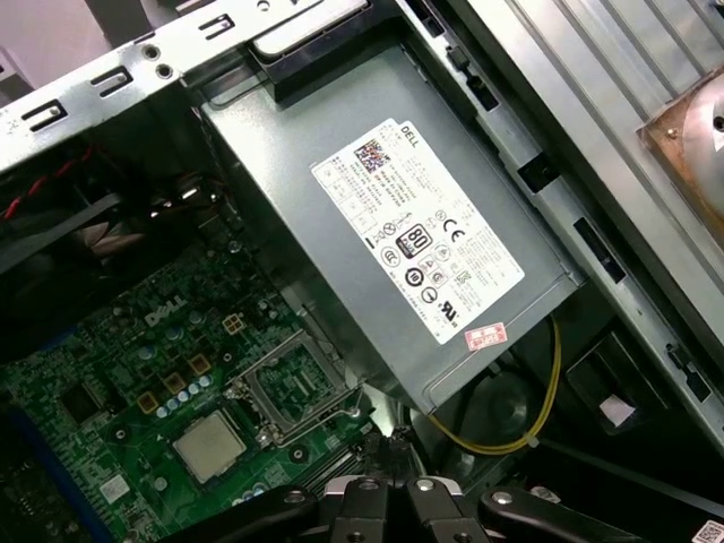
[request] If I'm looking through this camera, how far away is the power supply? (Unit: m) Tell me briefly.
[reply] The camera is 0.164 m from the power supply.
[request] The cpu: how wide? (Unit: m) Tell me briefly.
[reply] About 0.033 m, judging by the image.
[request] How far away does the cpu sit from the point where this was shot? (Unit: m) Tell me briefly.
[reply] That's 0.266 m.
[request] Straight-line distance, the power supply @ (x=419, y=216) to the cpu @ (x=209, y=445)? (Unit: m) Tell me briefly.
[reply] It's about 0.194 m.
